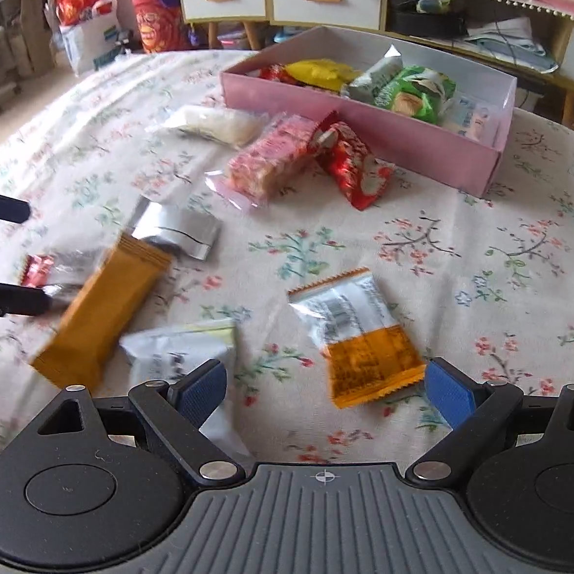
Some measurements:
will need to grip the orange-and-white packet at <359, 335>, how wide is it Just about 4.2 cm.
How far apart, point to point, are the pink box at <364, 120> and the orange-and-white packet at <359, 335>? Roughly 16.9 cm.
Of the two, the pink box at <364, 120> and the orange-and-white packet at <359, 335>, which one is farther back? The farther one is the pink box.
